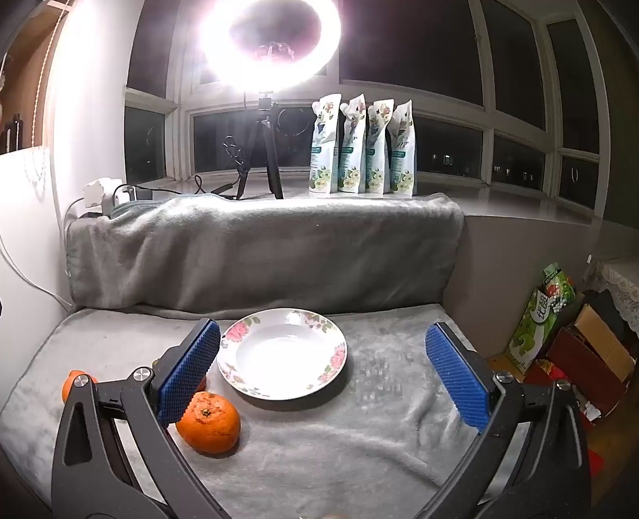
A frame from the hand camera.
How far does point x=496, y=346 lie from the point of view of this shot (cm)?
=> The camera is 56.6 centimetres from point x=496, y=346.
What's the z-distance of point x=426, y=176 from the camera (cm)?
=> Approximately 111.5 centimetres.
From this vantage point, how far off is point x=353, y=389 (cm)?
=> I'd say 28.7 centimetres.
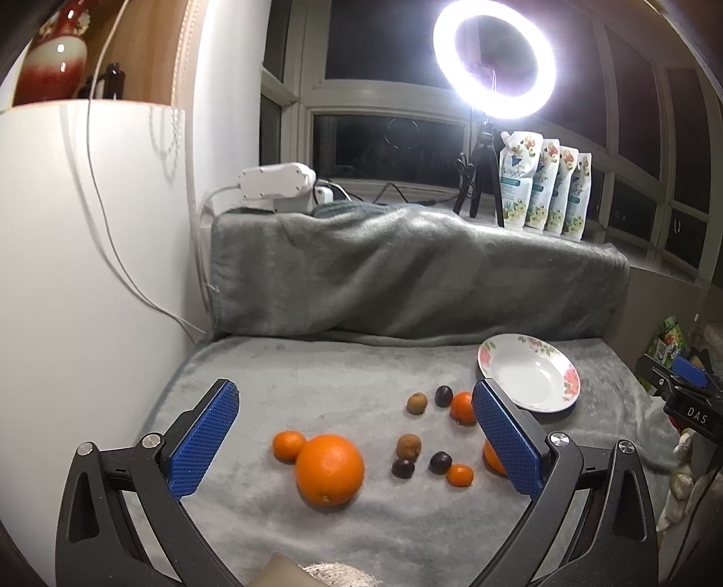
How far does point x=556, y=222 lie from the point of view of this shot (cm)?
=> The camera is 52.7 centimetres from point x=556, y=222.
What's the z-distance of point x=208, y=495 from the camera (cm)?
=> Approximately 19.7 centimetres.
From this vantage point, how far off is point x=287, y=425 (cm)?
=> I'd say 29.8 centimetres.
